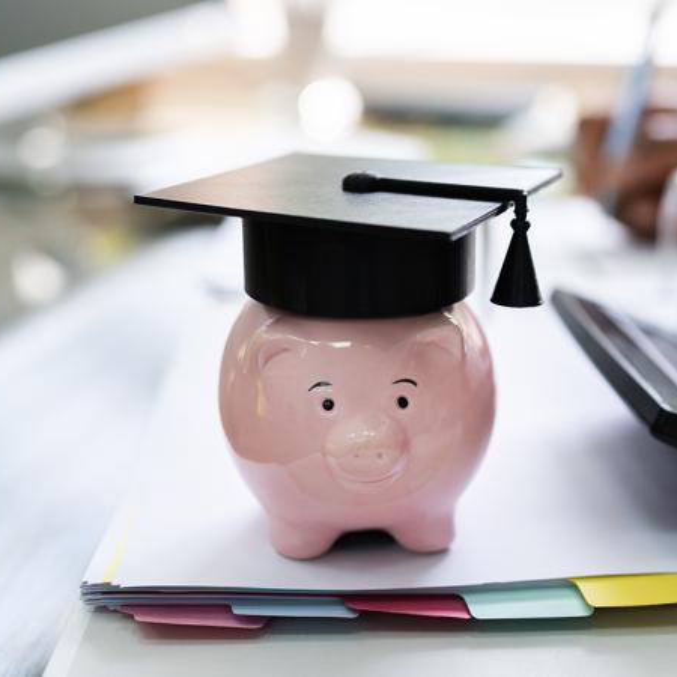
Relative to the camera, the pink tab at (193, 616) sits at a depth of 18.9 inches.
Seen from the camera, the pink piggy bank at (358, 421) lies at a depth of 18.5 inches.
The black tassel at (518, 271) lies at a distance from the pink piggy bank at (358, 421) of about 2.6 inches.
Measured from the camera, the black tassel at (518, 271) is 18.7 inches away.
Seen from the camera, the black graduation cap at (367, 232) lies at a depth of 17.6 inches.
In terms of distance to the camera, between the spot at pixel (277, 563) and the spot at pixel (26, 435) the larger belongs to the spot at pixel (26, 435).
